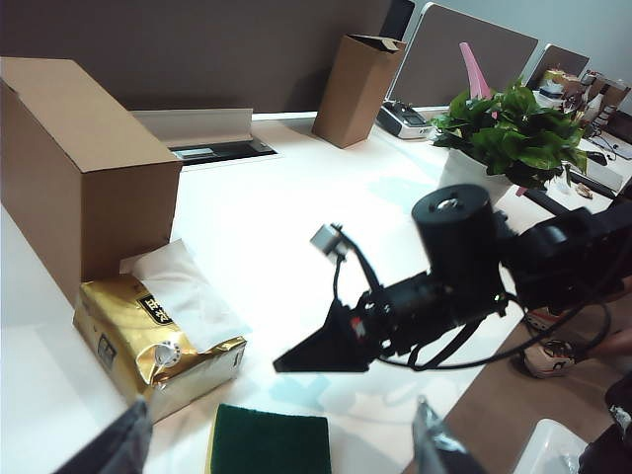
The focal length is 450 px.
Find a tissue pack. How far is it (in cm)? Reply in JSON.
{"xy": [150, 359], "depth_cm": 37.6}
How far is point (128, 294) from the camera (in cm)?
41.8
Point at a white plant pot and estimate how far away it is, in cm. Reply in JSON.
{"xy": [461, 170], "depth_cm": 92.5}
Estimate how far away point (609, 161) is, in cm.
211.1
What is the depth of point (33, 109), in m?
0.410
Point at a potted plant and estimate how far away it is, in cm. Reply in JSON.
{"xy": [523, 142], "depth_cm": 83.4}
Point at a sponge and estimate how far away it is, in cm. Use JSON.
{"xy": [253, 441], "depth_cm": 38.0}
